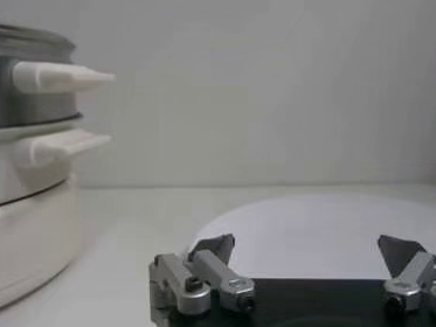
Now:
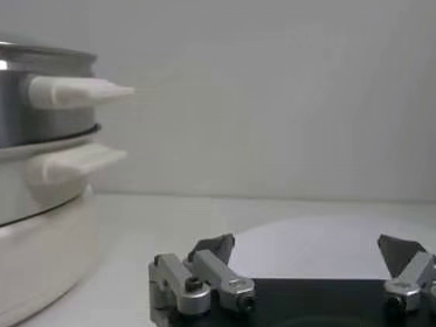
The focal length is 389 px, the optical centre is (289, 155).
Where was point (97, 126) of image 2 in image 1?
[79, 114]
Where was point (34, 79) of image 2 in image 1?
[17, 64]
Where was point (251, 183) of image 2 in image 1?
[232, 170]
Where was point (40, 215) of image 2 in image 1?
[29, 198]
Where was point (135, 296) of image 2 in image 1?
[125, 275]
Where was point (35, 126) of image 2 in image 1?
[19, 110]
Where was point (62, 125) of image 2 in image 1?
[45, 110]
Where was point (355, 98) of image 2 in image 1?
[329, 82]
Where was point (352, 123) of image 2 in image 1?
[327, 106]
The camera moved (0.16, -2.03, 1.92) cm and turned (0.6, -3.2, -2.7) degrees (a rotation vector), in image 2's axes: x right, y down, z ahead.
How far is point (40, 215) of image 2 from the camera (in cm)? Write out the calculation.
Match in image 1: (29, 198)
Lens distortion: small
Without the rotation = (29, 198) rotated by (-0.6, 3.2, 2.7) degrees = (57, 189)
Shift in y = 189 - 215 = -26 px
Pixels from centre = 189 - 155 = 34 px
Depth = (focal length · move down - pixels from centre · move ahead) / shift = (389 · (-2.03) - 34 · 1.92) / (-26) = (-789.67 - 65.28) / (-26) = -854.95 / (-26) = 32.9 cm
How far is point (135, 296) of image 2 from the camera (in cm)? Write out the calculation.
Match in image 1: (125, 275)
Lens distortion: small
Without the rotation = (125, 275) rotated by (-0.6, 3.2, 2.7) degrees = (144, 270)
Shift in y = 270 - 296 = -26 px
Pixels from centre = 270 - 155 = 115 px
Depth = (focal length · move down - pixels from centre · move ahead) / shift = (389 · (-2.03) - 115 · 1.92) / (-26) = (-789.67 - 220.8) / (-26) = -1010.47 / (-26) = 38.9 cm
